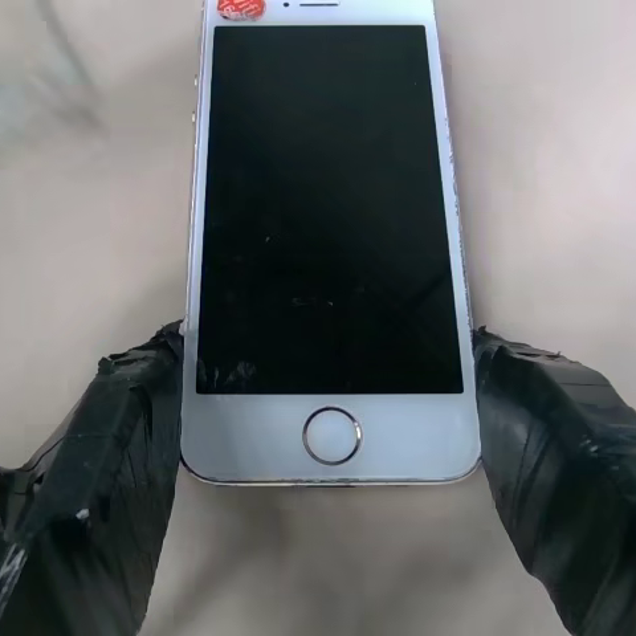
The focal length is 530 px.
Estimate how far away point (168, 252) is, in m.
0.120
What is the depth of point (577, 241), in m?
0.115
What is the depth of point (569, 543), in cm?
6.4
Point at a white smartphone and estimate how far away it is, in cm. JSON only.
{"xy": [327, 374], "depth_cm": 9.8}
